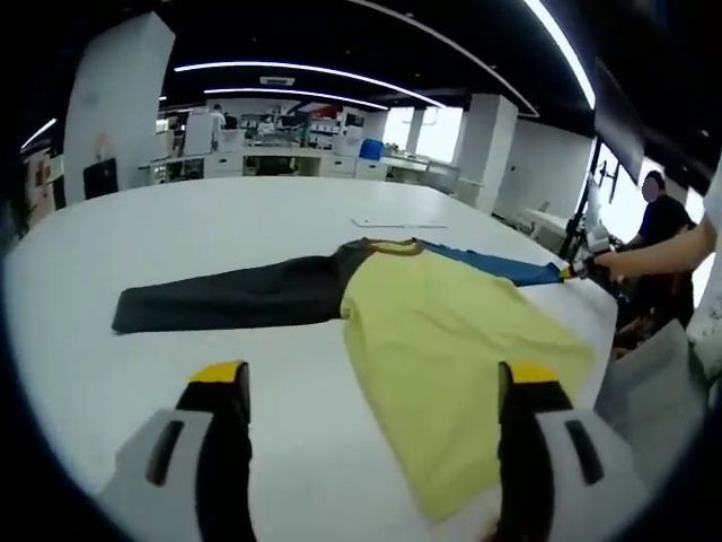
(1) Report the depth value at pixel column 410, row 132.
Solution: Approximately 620.0 centimetres.
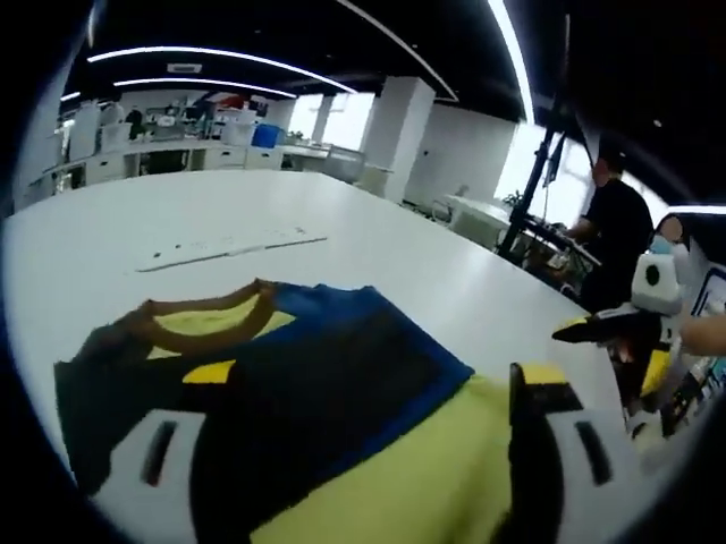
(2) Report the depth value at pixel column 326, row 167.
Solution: Approximately 250.9 centimetres.
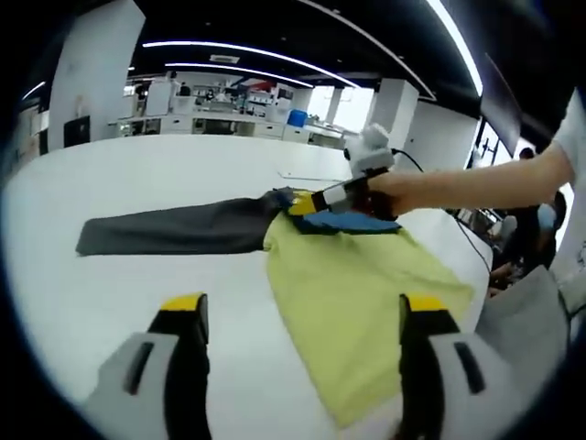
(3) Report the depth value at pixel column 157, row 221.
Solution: Approximately 24.6 centimetres.
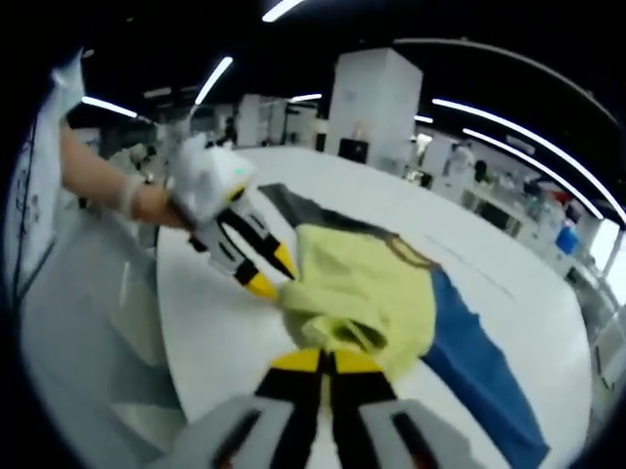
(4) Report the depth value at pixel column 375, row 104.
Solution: Approximately 220.3 centimetres.
